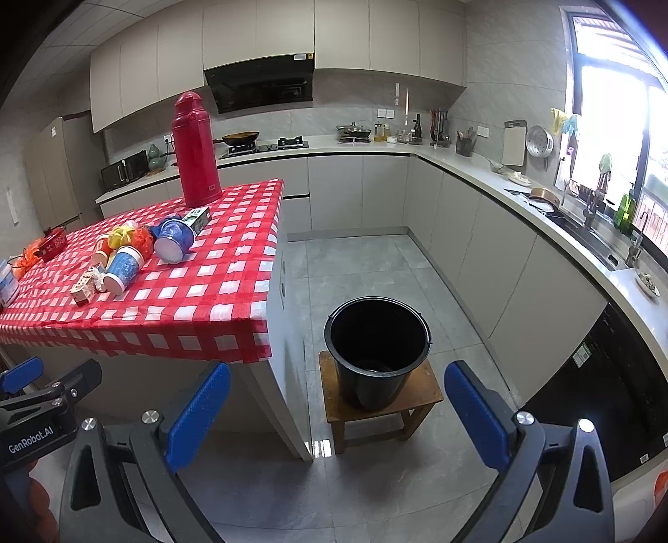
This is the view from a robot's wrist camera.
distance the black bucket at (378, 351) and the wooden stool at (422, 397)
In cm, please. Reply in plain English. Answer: Straight-line distance, the black bucket at (378, 351) to the wooden stool at (422, 397): 19.7 centimeters.
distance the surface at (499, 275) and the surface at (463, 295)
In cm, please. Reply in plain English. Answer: Straight-line distance, the surface at (499, 275) to the surface at (463, 295): 40.6 centimeters.
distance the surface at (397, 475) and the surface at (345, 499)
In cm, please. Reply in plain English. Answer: Straight-line distance, the surface at (397, 475) to the surface at (345, 499): 23.4 centimeters.
